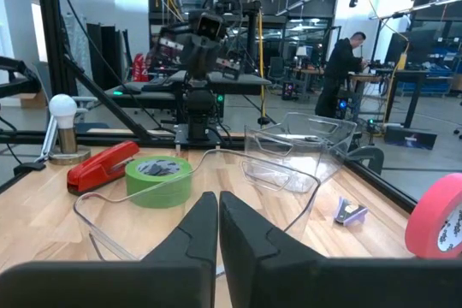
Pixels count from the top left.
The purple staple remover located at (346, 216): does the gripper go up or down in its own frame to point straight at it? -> down
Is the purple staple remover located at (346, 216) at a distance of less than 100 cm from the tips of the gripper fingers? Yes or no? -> yes
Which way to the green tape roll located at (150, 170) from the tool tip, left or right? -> left
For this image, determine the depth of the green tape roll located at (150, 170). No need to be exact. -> about 50 cm
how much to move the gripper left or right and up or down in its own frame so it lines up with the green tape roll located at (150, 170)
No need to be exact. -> 9 cm left, 15 cm down
